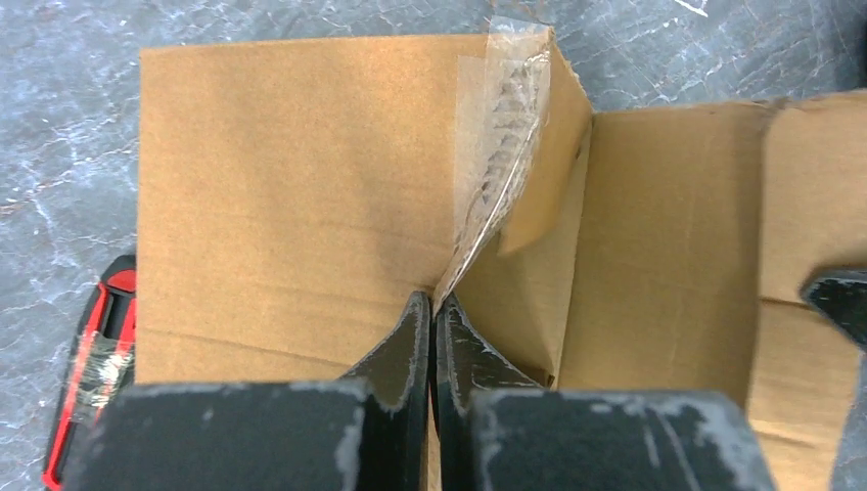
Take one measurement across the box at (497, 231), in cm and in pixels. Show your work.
Real span ≈ 23.0 cm
Edge pixels: (140, 172), (800, 281)
Span in the image = sqrt((800 - 140)^2 + (281 - 172)^2) = 669 px
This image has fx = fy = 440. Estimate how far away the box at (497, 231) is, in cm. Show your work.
Depth = focal length * real span / span in the image = 440 * 23.0 / 669 = 15.1 cm
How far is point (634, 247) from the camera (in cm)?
18.2
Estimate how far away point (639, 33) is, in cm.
27.8
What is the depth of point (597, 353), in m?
0.201
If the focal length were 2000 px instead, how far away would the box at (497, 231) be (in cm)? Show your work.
Depth = focal length * real span / span in the image = 2000 * 23.0 / 669 = 68.8 cm
